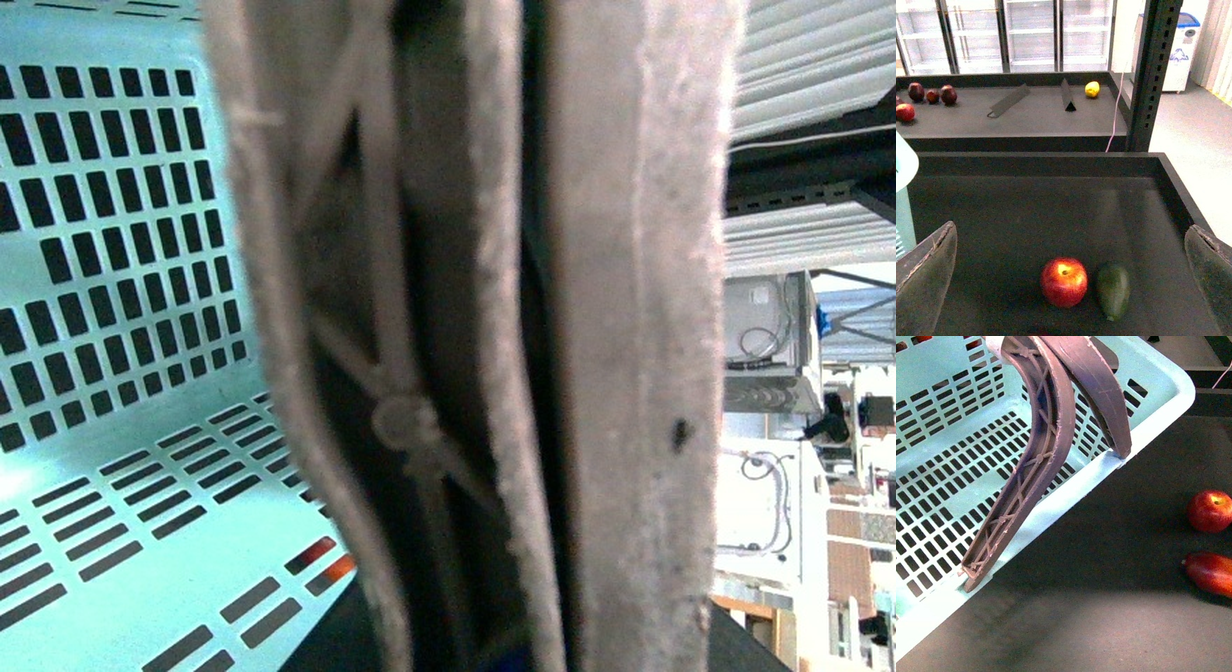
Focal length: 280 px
**Question:** How far does the dark upright post near (1153,70) sit from point (1021,323), in mm?
**Answer:** About 597 mm, straight-line.

**Question:** Tell me which of point (1172,31) and point (1224,271) is more distant from the lens.
**Answer:** The more distant is point (1172,31).

**Question:** Check: the dark upright post near (1153,70) nearer than 1000 mm to camera? Yes or no?
**Answer:** Yes

**Question:** Using depth, how far is point (1224,271) from point (1118,212), in mm?
**Answer:** About 620 mm apart.

**Question:** Tell me how far into the scene point (1146,248) sits, measured from the camera. [mm]
**Answer:** Depth: 593 mm.

**Question:** How much distance separates the camera from point (1118,212), in mm?
**Answer:** I'd say 691 mm.

**Question:** Tell me the distance from the viewpoint to point (1021,323). [mm]
**Answer:** Looks like 447 mm.

**Question:** What's the depth to point (917,308), in mm?
**Answer:** Depth: 73 mm.

